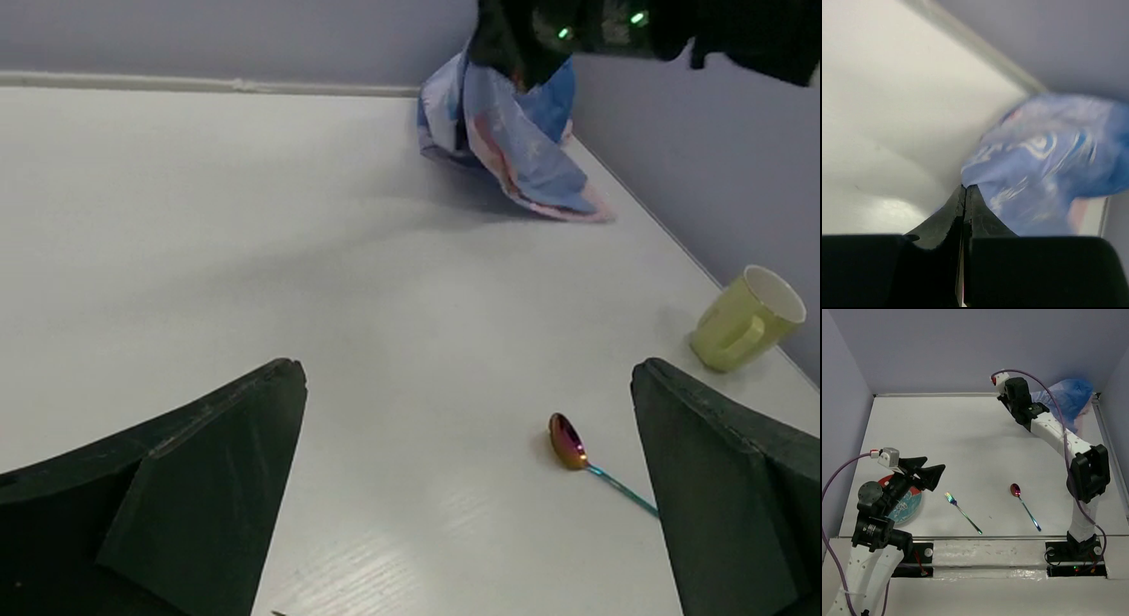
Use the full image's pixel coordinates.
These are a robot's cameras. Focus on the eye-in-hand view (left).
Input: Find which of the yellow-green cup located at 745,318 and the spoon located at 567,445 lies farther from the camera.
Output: yellow-green cup
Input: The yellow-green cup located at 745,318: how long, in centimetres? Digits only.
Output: 12.9
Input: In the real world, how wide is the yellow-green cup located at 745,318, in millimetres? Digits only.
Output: 78
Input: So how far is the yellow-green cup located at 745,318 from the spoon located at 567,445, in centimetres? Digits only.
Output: 26.5
